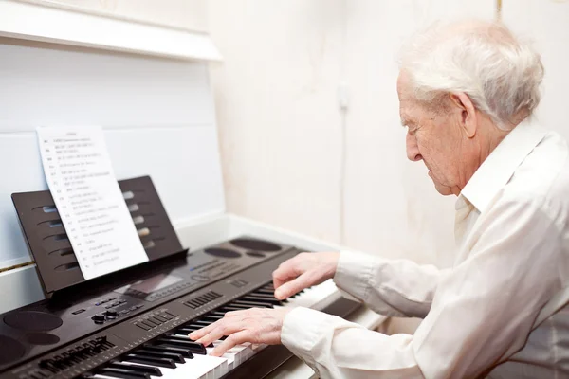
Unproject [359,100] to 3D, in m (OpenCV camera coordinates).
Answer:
(0.24, -0.28, 1.49)

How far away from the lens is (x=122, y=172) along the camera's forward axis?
1.30 metres

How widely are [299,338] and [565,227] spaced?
492 millimetres

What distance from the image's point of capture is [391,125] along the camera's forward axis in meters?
1.43

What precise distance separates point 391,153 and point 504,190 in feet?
2.17

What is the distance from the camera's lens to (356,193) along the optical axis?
61.1 inches

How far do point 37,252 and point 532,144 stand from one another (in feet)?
3.29

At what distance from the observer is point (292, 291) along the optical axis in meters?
1.07

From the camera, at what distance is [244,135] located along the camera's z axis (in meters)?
1.79

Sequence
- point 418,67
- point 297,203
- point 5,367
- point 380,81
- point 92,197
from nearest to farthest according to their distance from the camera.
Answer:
1. point 5,367
2. point 418,67
3. point 92,197
4. point 380,81
5. point 297,203

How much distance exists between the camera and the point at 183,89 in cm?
149

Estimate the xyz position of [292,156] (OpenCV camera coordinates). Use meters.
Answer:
(0.03, -0.12, 1.68)

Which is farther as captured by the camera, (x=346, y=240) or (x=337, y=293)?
(x=346, y=240)

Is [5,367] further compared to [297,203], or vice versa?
[297,203]

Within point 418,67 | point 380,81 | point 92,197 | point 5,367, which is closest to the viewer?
point 5,367

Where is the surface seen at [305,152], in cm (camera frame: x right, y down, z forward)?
(7, -13, 165)

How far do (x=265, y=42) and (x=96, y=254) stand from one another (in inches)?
38.1

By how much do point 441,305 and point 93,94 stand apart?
0.98 meters

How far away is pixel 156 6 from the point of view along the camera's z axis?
1392 millimetres

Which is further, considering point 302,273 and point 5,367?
point 302,273

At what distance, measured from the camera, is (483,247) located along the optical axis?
0.77 meters

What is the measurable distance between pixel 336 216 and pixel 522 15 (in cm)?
80

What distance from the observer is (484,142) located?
89 centimetres
